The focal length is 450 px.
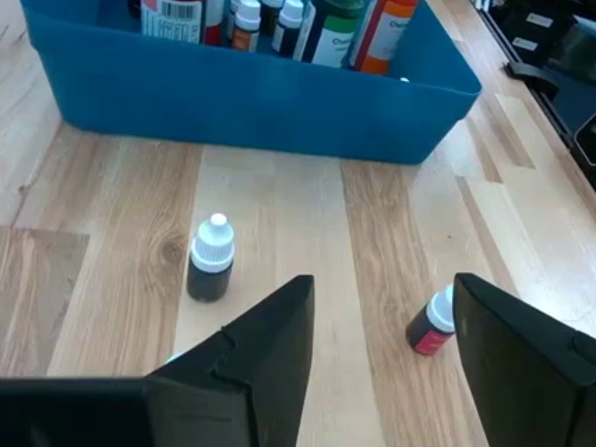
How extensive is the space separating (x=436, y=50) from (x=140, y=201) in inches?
9.16

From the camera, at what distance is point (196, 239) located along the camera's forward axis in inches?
7.74

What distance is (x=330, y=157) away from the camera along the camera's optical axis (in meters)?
0.31

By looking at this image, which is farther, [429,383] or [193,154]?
[193,154]

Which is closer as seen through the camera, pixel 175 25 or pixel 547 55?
pixel 175 25

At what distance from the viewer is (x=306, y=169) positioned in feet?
0.97

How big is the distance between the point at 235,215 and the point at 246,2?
17.2cm

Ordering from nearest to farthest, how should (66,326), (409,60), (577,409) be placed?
(577,409)
(66,326)
(409,60)

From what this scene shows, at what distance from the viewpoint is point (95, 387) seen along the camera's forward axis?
0.04 meters

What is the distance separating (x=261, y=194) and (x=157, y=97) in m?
0.08

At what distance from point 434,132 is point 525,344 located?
0.25 metres

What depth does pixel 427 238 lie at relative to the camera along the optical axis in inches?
11.03

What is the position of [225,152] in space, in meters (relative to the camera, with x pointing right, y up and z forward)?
(-0.044, 0.044, 0.287)

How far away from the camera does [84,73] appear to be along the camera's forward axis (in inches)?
9.35

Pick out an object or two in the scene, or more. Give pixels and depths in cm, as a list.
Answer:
- food coloring (211, 259): 19.5 cm
- tray (246, 81): 24.8 cm

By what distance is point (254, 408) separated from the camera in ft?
0.21

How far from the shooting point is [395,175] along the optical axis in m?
0.31

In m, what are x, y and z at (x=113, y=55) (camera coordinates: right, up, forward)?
(-0.089, 0.082, 0.229)
